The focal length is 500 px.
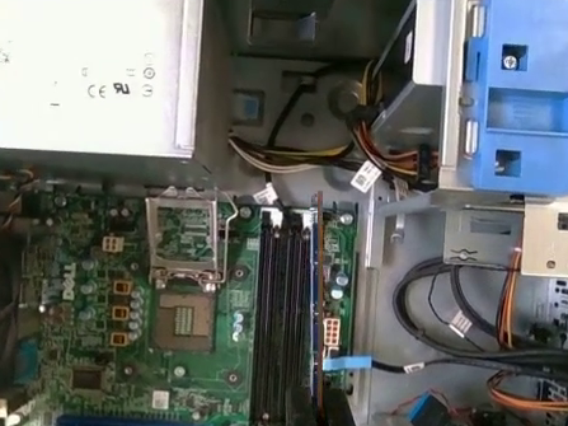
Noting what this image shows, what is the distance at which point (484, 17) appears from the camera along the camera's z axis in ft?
0.699

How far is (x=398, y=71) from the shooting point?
252mm

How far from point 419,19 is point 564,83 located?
6.5 centimetres

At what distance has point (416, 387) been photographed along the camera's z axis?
0.366 m

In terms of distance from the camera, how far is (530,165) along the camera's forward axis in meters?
0.206

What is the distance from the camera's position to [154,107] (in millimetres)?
218

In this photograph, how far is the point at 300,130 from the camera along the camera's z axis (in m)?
0.370

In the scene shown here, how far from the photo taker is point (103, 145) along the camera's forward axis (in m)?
0.216

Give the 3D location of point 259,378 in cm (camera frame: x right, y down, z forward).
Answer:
(-1.7, 11.6, 34.6)

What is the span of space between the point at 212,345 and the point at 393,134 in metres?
0.189

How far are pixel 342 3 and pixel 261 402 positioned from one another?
0.257 m

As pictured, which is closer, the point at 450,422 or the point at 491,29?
the point at 491,29

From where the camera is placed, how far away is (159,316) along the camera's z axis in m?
0.350

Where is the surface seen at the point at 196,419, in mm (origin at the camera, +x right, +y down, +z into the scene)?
(-61, 145, 342)

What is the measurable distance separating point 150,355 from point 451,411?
0.729 ft

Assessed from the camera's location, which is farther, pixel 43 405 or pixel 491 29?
pixel 43 405

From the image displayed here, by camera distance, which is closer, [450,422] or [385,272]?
[450,422]
